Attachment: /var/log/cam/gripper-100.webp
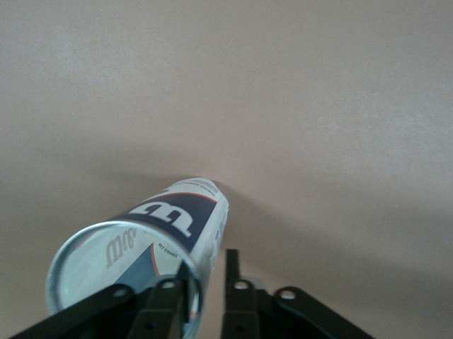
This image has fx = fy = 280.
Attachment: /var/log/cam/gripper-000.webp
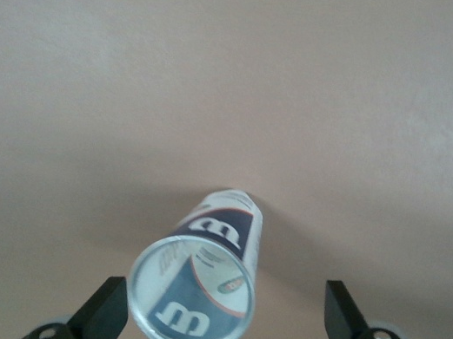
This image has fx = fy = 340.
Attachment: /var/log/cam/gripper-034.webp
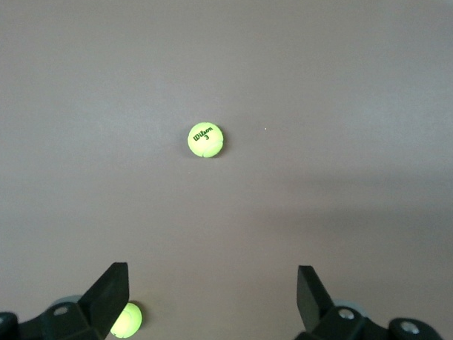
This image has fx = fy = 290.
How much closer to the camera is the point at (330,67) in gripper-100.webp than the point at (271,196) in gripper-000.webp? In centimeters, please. 9.6 centimeters.
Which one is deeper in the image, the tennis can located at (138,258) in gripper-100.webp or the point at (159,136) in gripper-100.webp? The point at (159,136) in gripper-100.webp.
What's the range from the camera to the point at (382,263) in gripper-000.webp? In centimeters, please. About 38.4 centimeters.
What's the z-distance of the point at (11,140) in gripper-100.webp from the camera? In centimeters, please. About 34.5 centimeters.
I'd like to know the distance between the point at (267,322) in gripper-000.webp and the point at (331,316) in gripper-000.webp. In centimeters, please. About 30.4 centimeters.
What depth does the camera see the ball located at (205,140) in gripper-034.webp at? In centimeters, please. About 53.9 centimeters.
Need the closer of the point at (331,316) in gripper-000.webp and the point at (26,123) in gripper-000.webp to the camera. The point at (331,316) in gripper-000.webp.
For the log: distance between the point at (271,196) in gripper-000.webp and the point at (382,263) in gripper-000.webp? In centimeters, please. About 15.4 centimeters.
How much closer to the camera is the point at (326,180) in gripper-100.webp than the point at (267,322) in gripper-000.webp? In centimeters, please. 9.5 centimeters.
